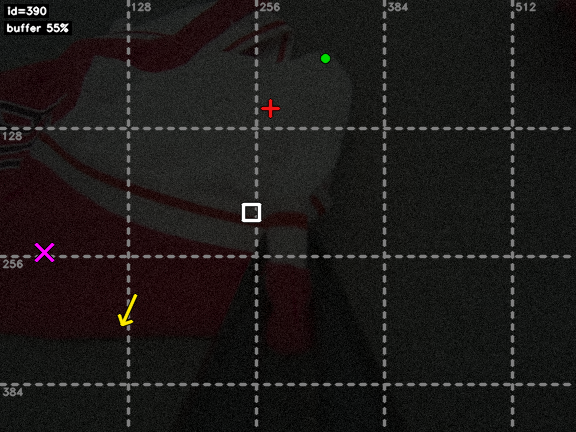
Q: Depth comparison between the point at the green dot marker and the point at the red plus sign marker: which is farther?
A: point at the green dot marker
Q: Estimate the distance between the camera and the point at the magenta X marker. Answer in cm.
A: 11.2
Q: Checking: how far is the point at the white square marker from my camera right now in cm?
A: 10.5
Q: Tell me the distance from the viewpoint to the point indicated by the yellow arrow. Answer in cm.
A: 9.9
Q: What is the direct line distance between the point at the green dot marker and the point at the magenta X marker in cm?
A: 15.1
